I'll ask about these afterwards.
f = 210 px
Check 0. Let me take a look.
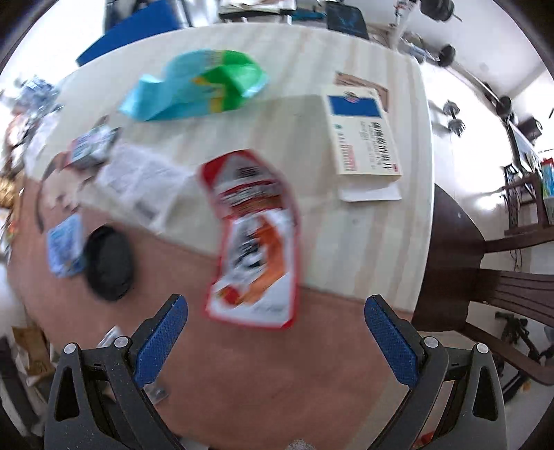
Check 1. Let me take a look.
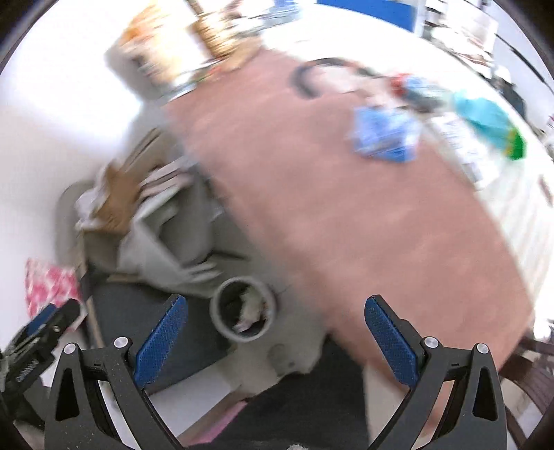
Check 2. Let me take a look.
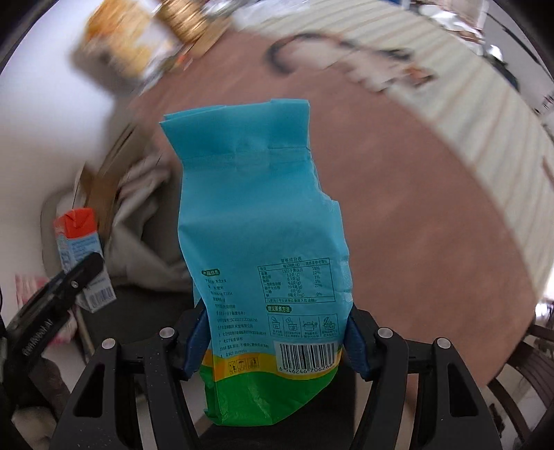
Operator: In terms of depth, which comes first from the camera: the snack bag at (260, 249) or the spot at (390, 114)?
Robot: the snack bag at (260, 249)
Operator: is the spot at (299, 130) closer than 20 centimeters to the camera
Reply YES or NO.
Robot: YES
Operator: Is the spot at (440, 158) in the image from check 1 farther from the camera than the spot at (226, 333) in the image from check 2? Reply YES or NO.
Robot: YES
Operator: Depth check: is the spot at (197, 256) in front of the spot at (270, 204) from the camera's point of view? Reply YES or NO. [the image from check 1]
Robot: NO
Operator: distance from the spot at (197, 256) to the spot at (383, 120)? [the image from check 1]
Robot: around 63.1 centimeters
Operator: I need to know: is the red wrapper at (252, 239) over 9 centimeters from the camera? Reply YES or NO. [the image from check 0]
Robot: YES
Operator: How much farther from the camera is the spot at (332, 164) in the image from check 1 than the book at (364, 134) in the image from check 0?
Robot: 10.3 centimeters
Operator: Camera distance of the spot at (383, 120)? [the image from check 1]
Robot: around 25.8 centimeters
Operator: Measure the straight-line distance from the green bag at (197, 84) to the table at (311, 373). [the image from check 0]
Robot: around 34.1 centimeters
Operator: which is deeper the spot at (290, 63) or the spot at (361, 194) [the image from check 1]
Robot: the spot at (290, 63)
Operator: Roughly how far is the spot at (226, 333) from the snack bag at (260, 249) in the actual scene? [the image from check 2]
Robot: around 4.3 centimeters
